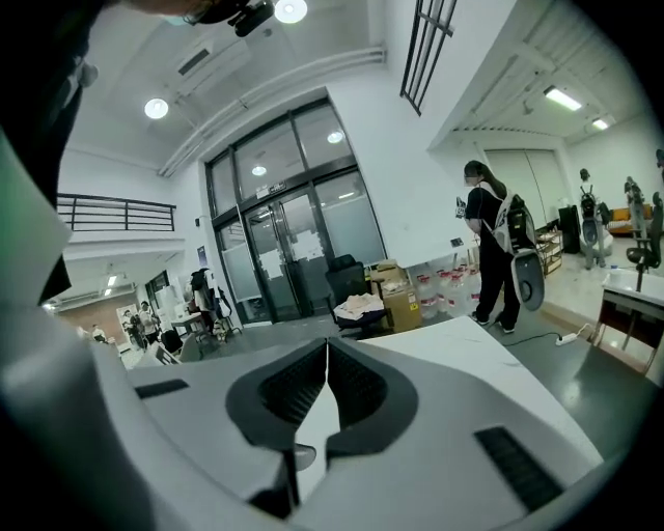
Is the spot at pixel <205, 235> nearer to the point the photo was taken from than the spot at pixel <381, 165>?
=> No
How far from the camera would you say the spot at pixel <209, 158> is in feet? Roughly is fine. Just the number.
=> 10
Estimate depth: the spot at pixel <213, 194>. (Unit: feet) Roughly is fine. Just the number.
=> 11
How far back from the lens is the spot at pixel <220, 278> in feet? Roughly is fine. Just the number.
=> 10
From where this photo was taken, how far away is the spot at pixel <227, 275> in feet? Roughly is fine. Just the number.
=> 11
